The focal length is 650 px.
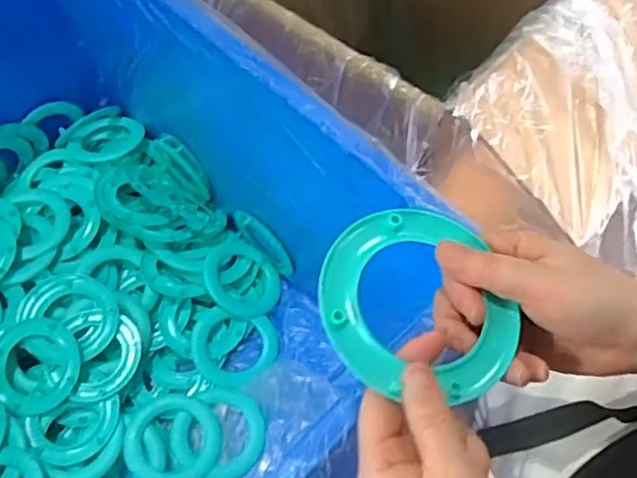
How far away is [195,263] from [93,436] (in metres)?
0.232

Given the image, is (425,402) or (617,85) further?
(617,85)

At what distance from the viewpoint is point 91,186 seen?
0.881m

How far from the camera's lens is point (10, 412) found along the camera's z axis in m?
0.745

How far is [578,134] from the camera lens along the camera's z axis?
622mm

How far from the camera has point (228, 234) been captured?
2.889 ft

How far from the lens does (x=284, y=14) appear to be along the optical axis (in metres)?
0.680

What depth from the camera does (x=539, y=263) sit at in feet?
1.102

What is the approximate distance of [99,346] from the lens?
79.0 centimetres

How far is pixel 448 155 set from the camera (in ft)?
2.072

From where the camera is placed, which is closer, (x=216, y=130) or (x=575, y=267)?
(x=575, y=267)

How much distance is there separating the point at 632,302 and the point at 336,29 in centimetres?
81.9

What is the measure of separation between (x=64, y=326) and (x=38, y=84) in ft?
1.152

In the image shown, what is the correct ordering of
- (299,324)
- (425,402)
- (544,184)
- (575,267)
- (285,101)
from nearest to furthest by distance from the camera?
(425,402) → (575,267) → (285,101) → (544,184) → (299,324)

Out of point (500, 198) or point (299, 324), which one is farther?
point (299, 324)

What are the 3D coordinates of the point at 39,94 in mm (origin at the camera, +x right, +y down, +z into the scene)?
(-386, -200, 915)

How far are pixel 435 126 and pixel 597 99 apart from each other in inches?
6.44

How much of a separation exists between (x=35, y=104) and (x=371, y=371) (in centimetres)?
77.4

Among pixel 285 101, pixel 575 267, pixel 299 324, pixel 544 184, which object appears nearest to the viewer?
pixel 575 267

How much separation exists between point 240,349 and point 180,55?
35.9 centimetres

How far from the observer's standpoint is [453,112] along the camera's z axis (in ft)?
1.975

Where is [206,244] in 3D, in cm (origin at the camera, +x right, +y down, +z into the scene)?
(-14.6, 0.7, 85.3)

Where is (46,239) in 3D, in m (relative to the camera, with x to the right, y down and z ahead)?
(-0.351, 0.001, 0.851)
